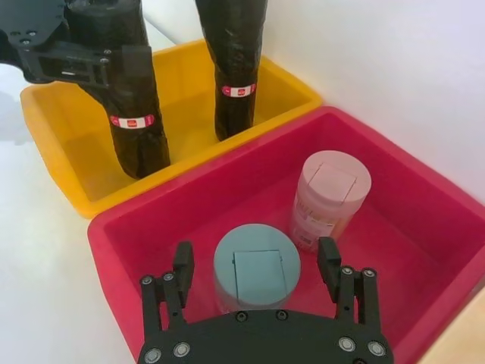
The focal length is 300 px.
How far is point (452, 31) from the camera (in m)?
0.193
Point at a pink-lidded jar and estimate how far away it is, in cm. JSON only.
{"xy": [330, 193], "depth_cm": 20.1}
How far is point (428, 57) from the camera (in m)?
0.210
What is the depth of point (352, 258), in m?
0.255
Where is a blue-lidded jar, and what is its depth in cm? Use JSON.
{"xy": [257, 274], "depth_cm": 16.0}
